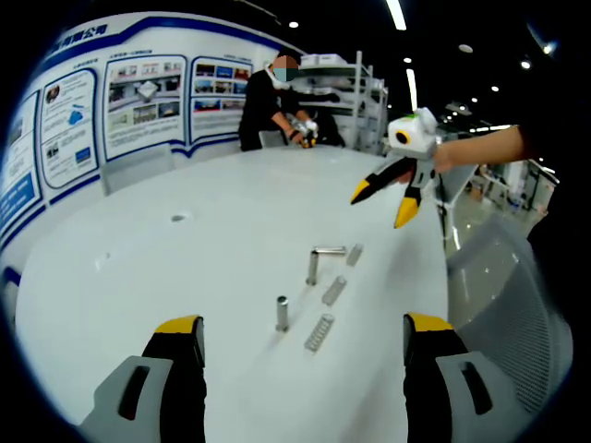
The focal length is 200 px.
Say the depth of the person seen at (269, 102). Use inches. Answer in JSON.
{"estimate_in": 48.8}
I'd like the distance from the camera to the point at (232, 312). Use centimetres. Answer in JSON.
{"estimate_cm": 23.1}
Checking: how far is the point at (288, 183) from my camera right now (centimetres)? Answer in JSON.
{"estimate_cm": 68.7}
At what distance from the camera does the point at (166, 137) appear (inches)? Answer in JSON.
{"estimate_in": 61.7}
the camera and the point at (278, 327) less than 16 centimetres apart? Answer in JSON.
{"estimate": false}
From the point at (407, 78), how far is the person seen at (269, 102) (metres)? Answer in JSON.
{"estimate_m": 4.307}
